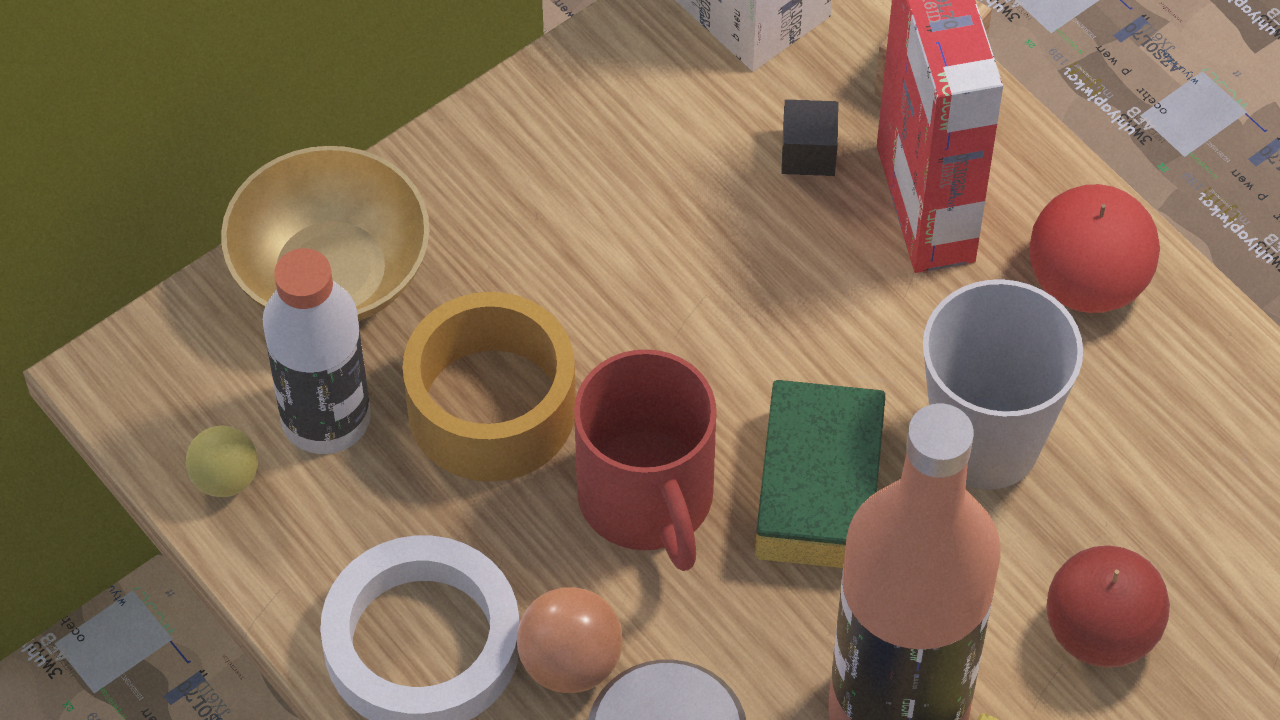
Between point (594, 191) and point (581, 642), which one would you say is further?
point (594, 191)

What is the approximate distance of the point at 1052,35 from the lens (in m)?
3.109

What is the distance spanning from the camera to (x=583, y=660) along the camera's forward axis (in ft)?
5.860

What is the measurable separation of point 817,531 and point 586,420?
140 mm

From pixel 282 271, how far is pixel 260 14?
2.044 ft

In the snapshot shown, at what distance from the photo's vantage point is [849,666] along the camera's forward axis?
5.681ft

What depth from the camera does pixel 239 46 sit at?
2384 mm

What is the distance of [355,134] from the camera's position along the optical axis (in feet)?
8.436

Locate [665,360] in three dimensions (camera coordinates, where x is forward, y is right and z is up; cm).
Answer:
(183.6, 1.4, 0.0)

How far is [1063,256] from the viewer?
190.4 cm

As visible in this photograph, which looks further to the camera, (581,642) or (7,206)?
(7,206)

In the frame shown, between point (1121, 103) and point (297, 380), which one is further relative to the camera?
point (1121, 103)

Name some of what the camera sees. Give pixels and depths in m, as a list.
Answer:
- mug [646,431]: 1.906 m
- bottle [316,355]: 1.813 m

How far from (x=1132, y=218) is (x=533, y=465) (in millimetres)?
365

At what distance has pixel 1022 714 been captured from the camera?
1.821 meters

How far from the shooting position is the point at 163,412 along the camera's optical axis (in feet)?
6.291

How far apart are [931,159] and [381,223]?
1.084 ft

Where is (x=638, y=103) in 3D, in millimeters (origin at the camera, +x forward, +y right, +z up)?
(2027, -1, 154)
